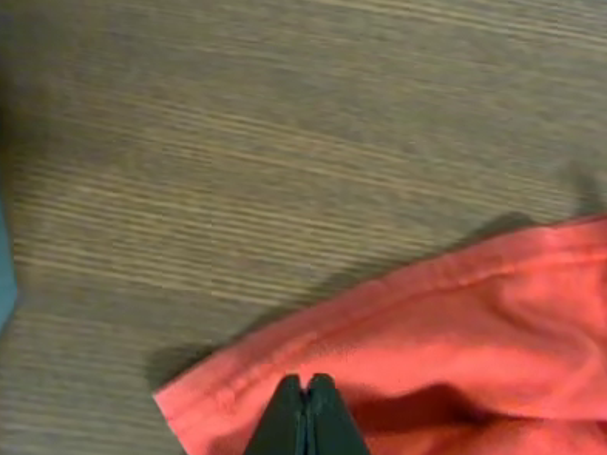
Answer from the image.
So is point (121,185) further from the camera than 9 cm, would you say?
yes

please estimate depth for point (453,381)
17.8 cm

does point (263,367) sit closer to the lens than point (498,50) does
yes

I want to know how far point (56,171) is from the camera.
17.9 cm

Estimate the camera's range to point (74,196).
17.9 cm

